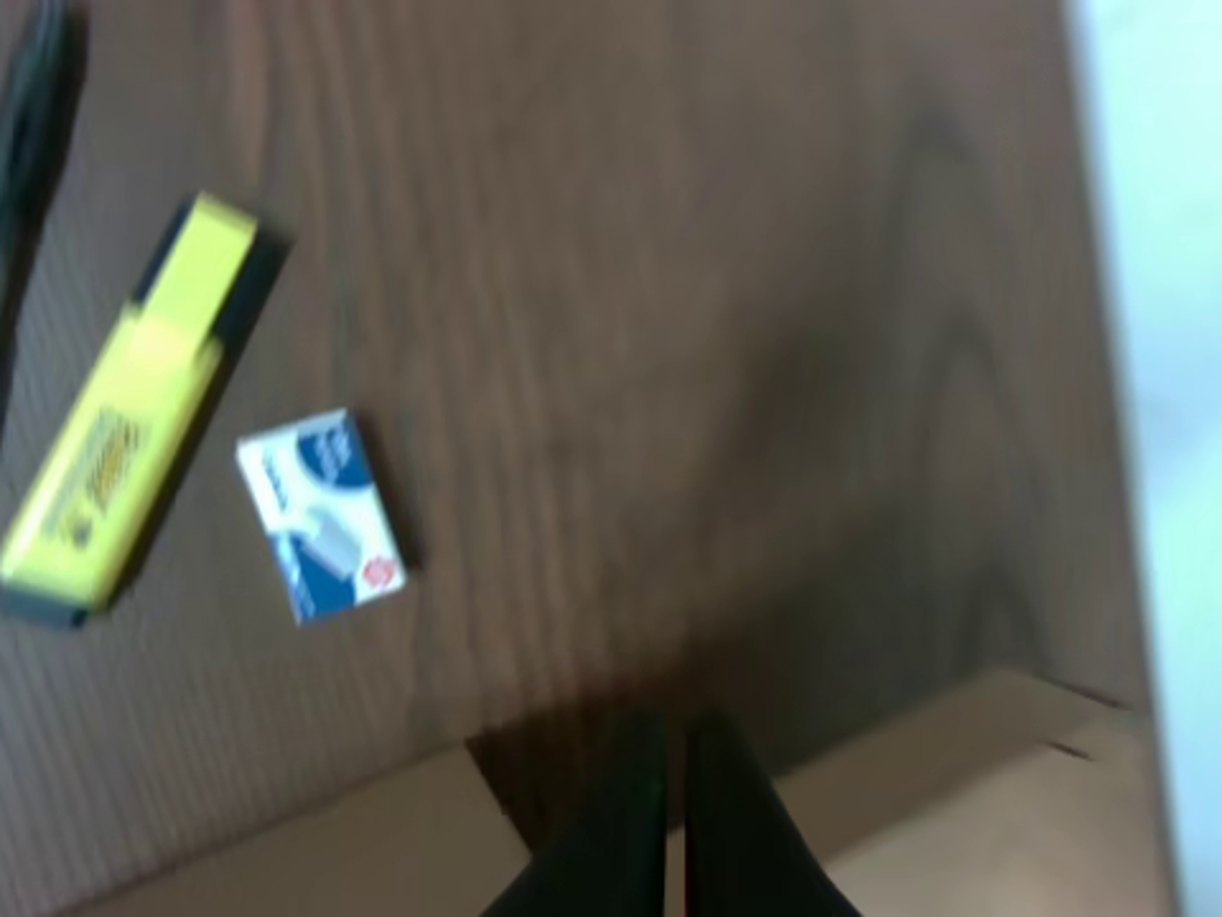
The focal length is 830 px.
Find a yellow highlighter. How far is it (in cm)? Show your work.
Location: (187, 322)
Opposite edges: (32, 617), (241, 215)
Size in pixels = √((241 - 32)² + (617 - 215)²) = 453 px
True size ≈ 11.6 cm
Depth = focal length × true size / size in pixels = 830 × 11.6 / 453 = 21.3 cm
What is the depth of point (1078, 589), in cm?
39.4
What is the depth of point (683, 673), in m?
0.304
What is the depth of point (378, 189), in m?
0.246
